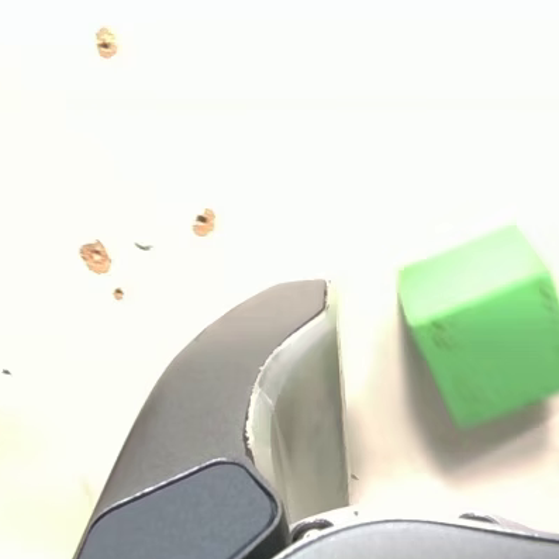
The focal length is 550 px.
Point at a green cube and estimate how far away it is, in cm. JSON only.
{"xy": [482, 310], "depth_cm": 14.9}
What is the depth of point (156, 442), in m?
0.08
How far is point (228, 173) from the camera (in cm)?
16.7
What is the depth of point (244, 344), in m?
0.09
